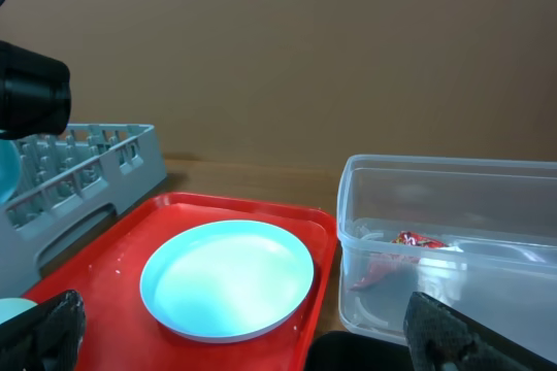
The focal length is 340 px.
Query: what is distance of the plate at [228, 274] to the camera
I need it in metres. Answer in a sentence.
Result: It's about 0.376 m away.
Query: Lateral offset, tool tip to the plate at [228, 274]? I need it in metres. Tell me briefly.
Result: Estimate: 0.020 m to the left.
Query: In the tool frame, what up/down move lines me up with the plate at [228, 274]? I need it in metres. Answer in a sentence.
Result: Go 0.177 m down.
